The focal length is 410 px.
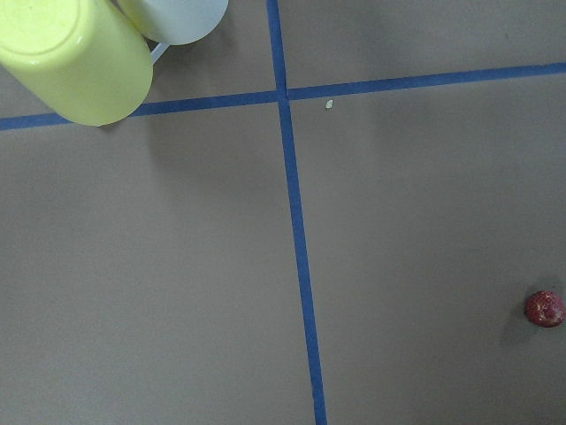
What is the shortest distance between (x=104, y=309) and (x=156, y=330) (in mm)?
46

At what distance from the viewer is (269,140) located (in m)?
0.35

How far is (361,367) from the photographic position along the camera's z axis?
356mm

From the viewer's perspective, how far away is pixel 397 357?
0.36 meters

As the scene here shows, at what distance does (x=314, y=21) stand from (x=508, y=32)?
0.17m

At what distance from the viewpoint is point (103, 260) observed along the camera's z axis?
342mm

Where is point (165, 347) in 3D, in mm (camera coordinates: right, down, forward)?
(-99, 111, 346)

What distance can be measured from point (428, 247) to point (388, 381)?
0.12 metres

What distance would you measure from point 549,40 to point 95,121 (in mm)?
384

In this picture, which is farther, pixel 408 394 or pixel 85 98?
pixel 408 394

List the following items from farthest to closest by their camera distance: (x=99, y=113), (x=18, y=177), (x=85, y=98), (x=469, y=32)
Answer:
(x=469, y=32), (x=18, y=177), (x=99, y=113), (x=85, y=98)

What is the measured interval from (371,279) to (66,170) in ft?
0.89

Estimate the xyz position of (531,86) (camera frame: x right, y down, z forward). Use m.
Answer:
(0.220, -0.114, 0.364)

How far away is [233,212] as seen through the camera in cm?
34.9

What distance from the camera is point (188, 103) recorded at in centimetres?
34.6

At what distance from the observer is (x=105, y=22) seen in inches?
7.96

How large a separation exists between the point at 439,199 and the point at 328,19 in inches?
7.21

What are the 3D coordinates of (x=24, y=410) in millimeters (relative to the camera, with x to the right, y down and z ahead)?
(-215, 162, 339)

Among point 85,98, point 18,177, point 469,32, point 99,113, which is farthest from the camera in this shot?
point 469,32

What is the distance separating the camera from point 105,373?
13.50 inches

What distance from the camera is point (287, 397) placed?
0.35 metres

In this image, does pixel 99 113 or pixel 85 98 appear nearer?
pixel 85 98

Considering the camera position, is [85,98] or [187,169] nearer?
[85,98]
